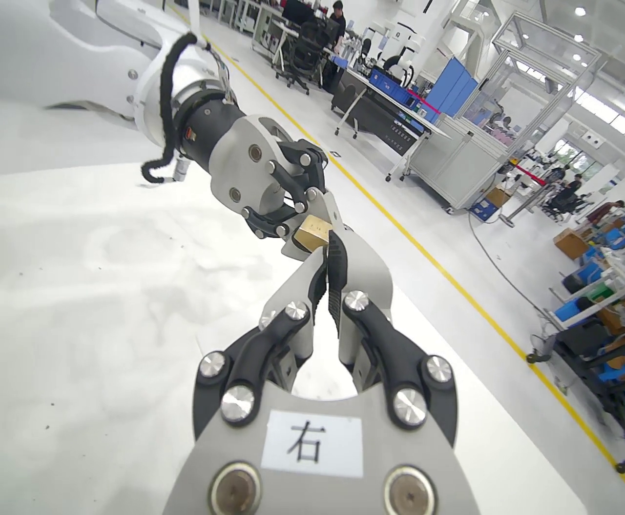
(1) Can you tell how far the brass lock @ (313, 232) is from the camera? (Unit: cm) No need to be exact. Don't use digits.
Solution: seventeen centimetres
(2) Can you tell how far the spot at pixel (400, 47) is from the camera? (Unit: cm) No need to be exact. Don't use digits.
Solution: three hundred sixty-six centimetres
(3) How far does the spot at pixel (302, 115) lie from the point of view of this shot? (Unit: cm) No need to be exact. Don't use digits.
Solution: three hundred thirty-six centimetres
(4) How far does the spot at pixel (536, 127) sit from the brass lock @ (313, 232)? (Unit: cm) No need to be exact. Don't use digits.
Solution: three hundred forty-five centimetres
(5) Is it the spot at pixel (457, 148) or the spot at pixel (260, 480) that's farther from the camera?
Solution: the spot at pixel (457, 148)
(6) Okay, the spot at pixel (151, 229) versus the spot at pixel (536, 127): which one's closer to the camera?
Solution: the spot at pixel (151, 229)
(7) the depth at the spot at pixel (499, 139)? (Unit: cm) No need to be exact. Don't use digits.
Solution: two hundred sixty-nine centimetres
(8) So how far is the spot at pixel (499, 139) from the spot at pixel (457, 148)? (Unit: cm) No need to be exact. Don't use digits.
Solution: forty-seven centimetres
